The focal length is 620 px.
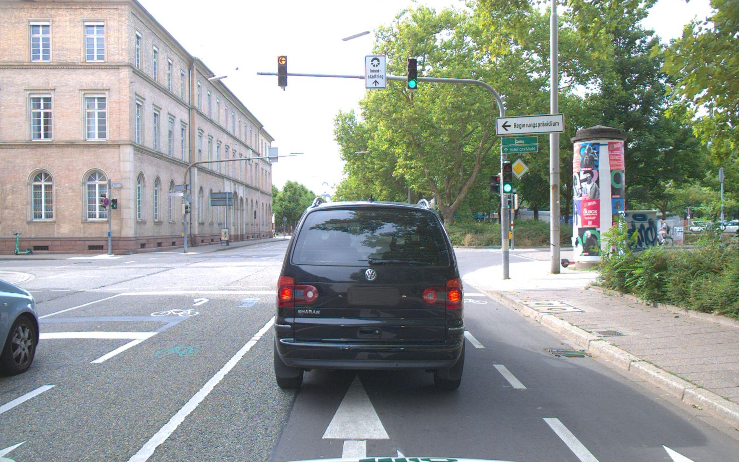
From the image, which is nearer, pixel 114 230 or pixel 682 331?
pixel 682 331

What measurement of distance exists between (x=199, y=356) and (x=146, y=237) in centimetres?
3220

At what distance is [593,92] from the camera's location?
44.3m

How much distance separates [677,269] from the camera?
10.2 m

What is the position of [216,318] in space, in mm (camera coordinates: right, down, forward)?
(-2620, 1443, 10247)

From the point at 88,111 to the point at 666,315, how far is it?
110 ft

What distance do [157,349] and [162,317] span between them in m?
2.71

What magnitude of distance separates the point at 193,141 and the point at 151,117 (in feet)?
28.9

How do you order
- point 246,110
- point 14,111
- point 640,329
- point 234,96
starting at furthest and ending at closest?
point 246,110 > point 234,96 > point 14,111 > point 640,329

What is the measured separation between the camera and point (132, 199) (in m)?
35.0

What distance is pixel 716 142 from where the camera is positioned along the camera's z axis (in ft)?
44.0

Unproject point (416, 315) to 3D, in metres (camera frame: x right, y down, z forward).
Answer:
(0.34, 0.70, 5.19)

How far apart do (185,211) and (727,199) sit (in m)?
32.5

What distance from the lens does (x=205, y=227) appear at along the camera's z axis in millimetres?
50236

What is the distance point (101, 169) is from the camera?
34771 millimetres

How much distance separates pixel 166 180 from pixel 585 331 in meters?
36.9

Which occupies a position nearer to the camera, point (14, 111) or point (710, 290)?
point (710, 290)

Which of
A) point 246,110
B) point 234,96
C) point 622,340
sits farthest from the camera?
point 246,110

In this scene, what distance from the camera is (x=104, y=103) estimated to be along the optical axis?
38905 mm

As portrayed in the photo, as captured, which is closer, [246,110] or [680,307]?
[680,307]

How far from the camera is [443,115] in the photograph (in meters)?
37.1

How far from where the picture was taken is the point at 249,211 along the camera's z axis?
70123 millimetres

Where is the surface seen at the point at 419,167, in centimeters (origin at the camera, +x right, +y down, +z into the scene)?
(323, -417, 4577)
